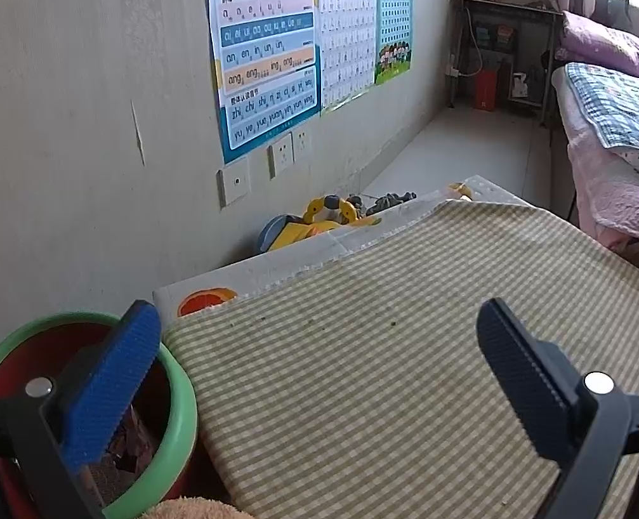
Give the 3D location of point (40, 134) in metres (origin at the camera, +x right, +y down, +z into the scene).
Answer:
(-0.396, -0.157, 0.426)

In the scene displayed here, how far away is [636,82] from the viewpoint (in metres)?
1.247

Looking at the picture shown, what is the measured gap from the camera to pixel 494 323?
0.326 feet

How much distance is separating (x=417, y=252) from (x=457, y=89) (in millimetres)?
2255

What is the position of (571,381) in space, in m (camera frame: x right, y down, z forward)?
(0.056, 0.030, 0.072)

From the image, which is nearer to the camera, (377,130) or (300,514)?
(300,514)

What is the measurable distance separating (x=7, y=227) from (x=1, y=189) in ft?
0.190

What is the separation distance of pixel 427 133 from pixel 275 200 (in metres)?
1.261

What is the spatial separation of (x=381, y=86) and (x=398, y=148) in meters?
0.408

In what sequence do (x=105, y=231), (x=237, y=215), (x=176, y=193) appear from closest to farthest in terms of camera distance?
(x=105, y=231)
(x=176, y=193)
(x=237, y=215)

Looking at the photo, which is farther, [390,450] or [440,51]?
[440,51]

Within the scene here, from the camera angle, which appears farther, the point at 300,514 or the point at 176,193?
the point at 176,193

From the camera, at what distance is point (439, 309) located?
39.9 centimetres

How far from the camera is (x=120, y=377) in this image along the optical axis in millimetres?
86

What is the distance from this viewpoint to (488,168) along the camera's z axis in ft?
5.372

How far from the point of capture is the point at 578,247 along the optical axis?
18.11 inches

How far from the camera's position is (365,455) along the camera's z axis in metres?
0.281

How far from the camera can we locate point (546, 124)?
6.730 ft

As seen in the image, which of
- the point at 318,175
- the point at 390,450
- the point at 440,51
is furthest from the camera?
the point at 440,51

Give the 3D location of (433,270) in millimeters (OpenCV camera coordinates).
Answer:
(133, 15, 445)

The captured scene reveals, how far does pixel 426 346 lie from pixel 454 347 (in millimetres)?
28

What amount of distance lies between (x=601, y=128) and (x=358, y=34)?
2.594ft

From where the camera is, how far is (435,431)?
0.293 metres
